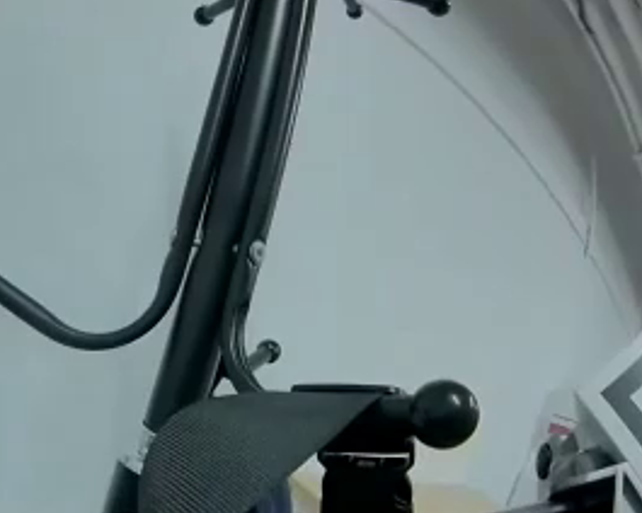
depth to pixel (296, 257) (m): 0.96
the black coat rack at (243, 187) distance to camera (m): 0.21
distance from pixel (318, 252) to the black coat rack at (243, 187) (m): 0.80
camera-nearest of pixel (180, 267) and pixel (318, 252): pixel (180, 267)
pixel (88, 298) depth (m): 0.61
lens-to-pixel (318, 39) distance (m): 1.08
